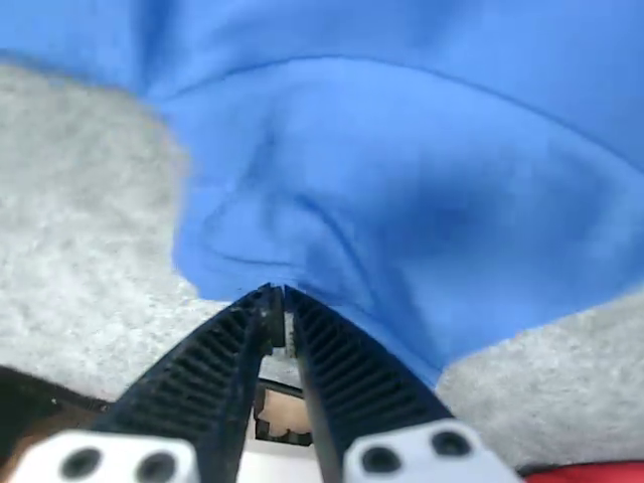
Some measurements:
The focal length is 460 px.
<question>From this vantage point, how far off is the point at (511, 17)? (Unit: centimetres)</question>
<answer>9.9 centimeters</answer>
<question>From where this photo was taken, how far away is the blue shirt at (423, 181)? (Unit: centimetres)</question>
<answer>12.6 centimeters</answer>
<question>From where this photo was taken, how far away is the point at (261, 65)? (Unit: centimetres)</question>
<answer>11.1 centimeters</answer>
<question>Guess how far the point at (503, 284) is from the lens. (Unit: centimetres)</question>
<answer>14.4 centimeters</answer>
